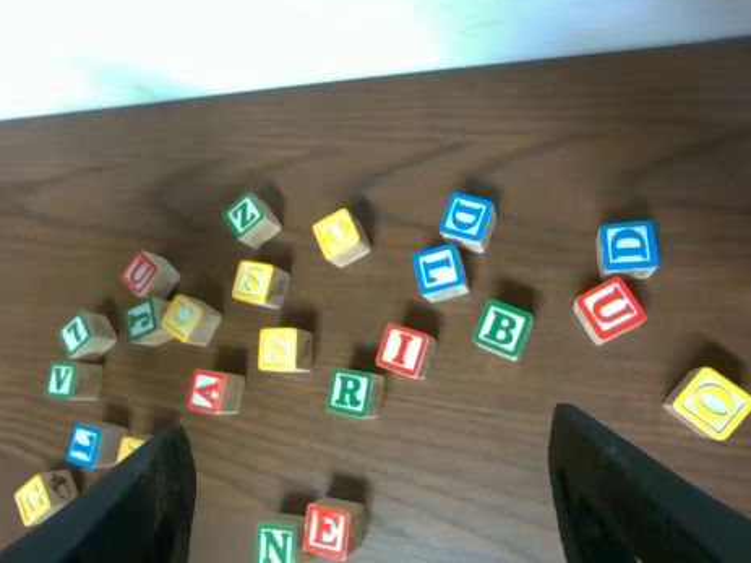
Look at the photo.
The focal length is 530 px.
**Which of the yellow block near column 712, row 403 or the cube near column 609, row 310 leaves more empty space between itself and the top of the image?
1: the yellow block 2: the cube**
1

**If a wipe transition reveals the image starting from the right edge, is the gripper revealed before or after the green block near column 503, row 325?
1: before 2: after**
2

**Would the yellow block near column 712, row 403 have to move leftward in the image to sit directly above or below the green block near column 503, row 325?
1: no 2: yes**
2

